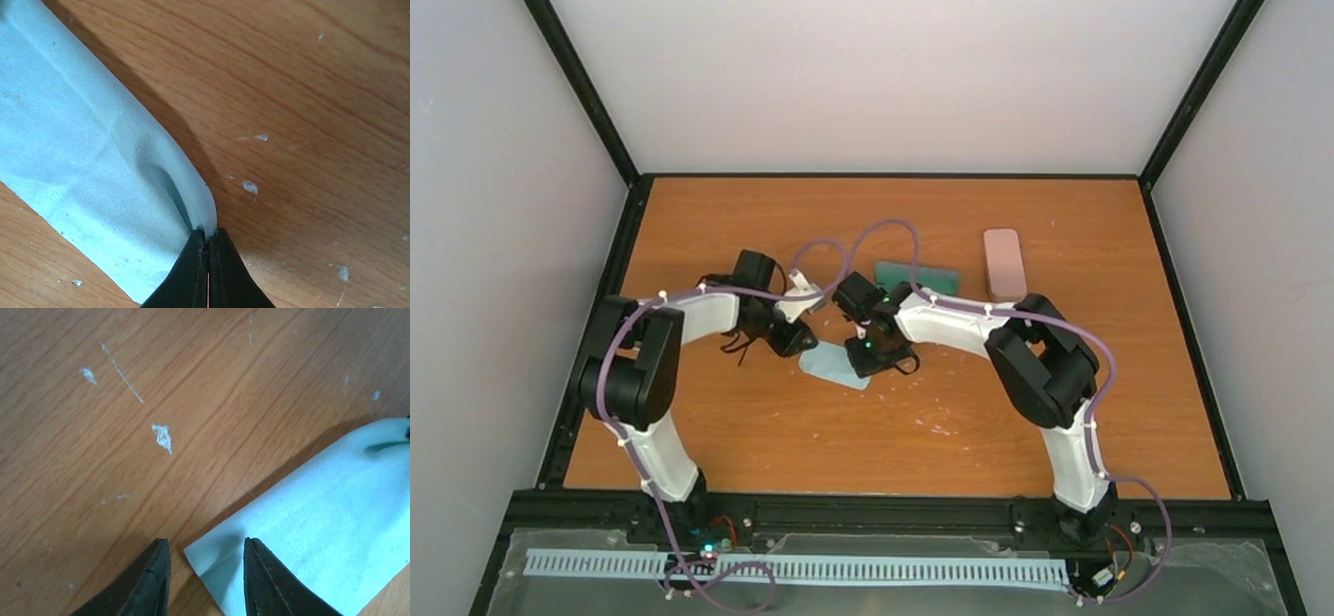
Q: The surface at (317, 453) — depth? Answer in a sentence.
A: The distance from the camera to the surface at (317, 453) comes out to 4.6 in.
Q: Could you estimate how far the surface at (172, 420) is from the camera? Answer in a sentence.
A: The distance between the lens and the surface at (172, 420) is 4.1 in.
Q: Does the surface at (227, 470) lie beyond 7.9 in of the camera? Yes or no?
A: No
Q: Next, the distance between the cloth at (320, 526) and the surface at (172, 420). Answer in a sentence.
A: As the crow flies, the cloth at (320, 526) to the surface at (172, 420) is 3.2 in.
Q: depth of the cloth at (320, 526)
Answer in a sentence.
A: The cloth at (320, 526) appears at a camera distance of 4.4 in.
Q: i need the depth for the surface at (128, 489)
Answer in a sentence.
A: The surface at (128, 489) sits 3.9 in from the camera.
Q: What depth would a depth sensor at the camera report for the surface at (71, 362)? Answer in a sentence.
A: The estimated depth of the surface at (71, 362) from the camera is 3.9 in.
